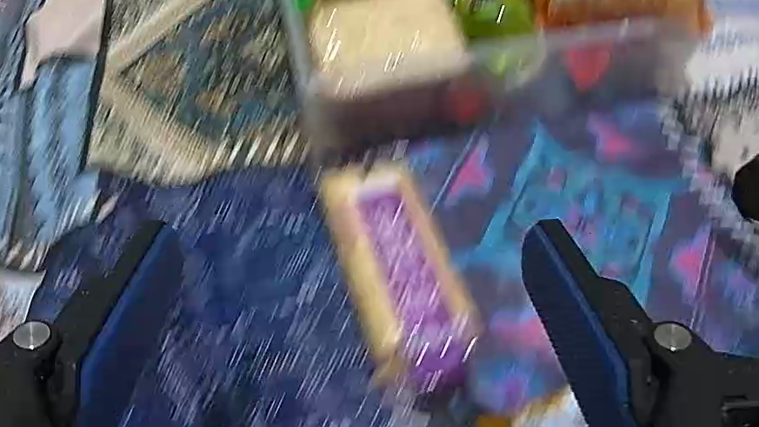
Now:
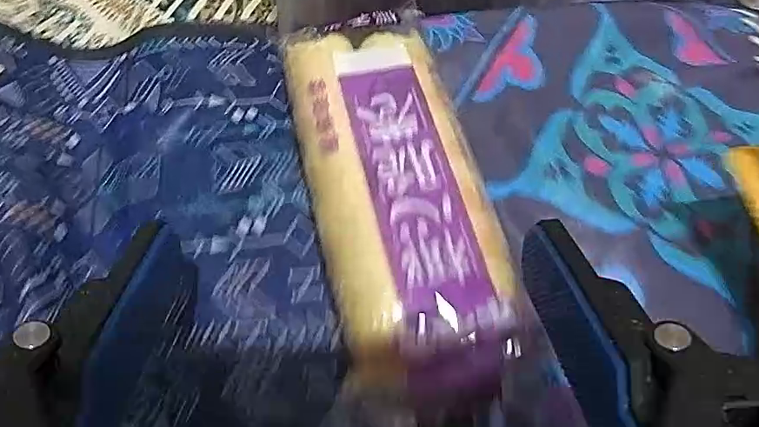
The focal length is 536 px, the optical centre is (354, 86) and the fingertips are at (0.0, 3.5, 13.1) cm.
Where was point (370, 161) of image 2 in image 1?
[377, 249]
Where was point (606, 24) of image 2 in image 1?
[541, 135]
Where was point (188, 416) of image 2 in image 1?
[275, 413]
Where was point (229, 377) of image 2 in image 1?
[301, 385]
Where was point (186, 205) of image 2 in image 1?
[262, 286]
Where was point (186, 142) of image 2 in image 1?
[256, 245]
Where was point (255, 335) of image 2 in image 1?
[315, 358]
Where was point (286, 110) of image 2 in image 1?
[321, 220]
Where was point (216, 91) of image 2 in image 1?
[272, 210]
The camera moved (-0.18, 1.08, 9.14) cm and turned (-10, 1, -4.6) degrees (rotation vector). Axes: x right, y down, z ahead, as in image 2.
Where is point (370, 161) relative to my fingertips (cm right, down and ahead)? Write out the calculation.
In image 1: (377, 249)
Lens distortion: too large to triangulate
Estimated depth ≈ 13.2 cm
Right of the camera = (x − centre x) × depth / focal length = (370 − 354) × 13.2 / 536 = 0.4 cm
Down from the camera = (y − centre y) × depth / focal length = (161 − 86) × 13.2 / 536 = 1.8 cm
Offset = (right, down, depth) − fingertips = (0.4, 1.8, 13.2) − (0.0, 3.5, 13.1) = (0.4, -1.7, 0.1) cm
Would the fingertips close on that exact spot? maybe
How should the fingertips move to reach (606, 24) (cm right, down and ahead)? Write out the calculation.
In image 1: (541, 135)
Lens distortion: too large to triangulate
Estimated depth ≈ 19.3 cm
Right of the camera ≈ 9.9 cm
Down from the camera ≈ -2.4 cm
Offset = (right, down, depth) − fingertips = (9.9, -2.4, 19.3) − (0.0, 3.5, 13.1) = (9.9, -5.9, 6.2) cm
Would the fingertips close on that exact spot? no
